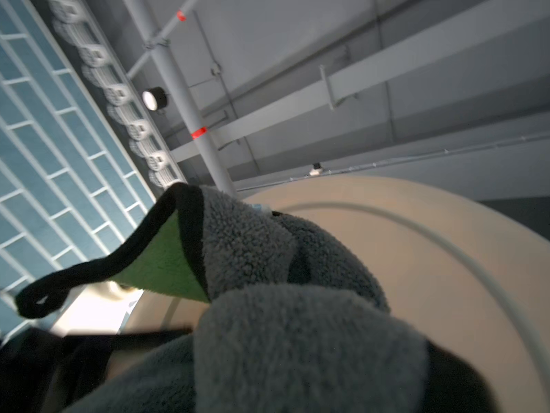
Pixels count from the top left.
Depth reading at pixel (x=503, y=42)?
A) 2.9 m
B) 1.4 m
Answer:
B)
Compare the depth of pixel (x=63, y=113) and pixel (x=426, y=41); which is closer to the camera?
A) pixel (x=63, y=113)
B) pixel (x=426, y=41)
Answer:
A)
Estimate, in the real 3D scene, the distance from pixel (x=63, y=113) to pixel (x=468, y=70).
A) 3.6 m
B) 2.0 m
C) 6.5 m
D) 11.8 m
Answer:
B)
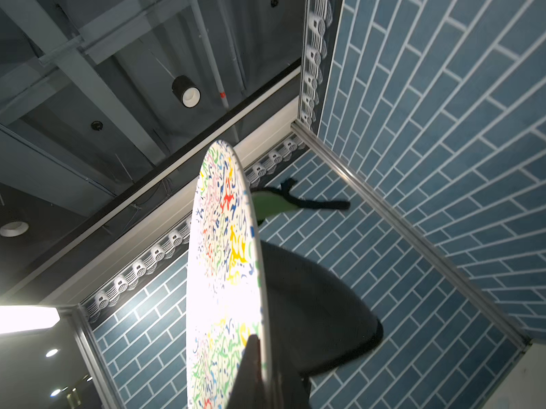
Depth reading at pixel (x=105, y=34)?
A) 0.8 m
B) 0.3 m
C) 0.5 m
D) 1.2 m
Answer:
D)
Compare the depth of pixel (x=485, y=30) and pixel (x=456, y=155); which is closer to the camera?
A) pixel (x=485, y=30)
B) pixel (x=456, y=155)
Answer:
A)
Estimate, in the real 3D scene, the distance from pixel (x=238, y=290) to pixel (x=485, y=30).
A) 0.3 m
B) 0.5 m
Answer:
B)
